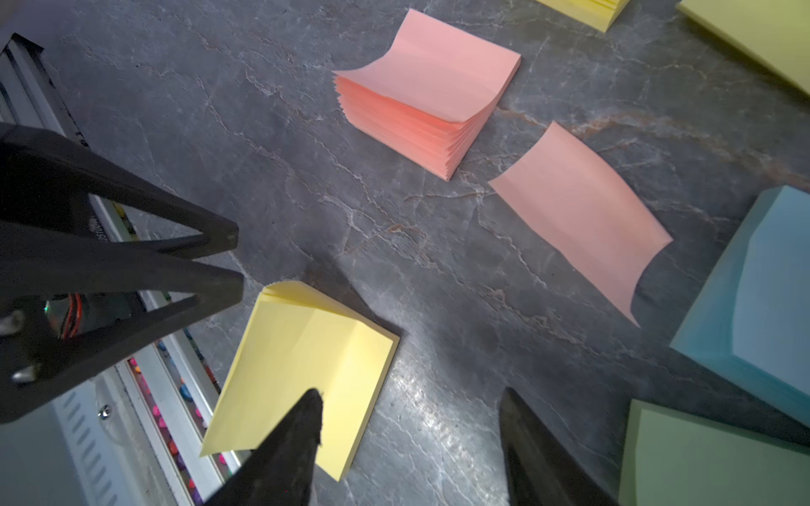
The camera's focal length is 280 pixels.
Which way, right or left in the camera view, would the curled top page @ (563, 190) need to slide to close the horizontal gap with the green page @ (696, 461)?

Right.

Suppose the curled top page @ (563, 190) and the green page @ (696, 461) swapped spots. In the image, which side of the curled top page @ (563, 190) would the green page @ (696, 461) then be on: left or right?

Left.

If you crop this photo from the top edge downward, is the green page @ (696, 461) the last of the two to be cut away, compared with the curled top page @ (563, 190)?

Yes.

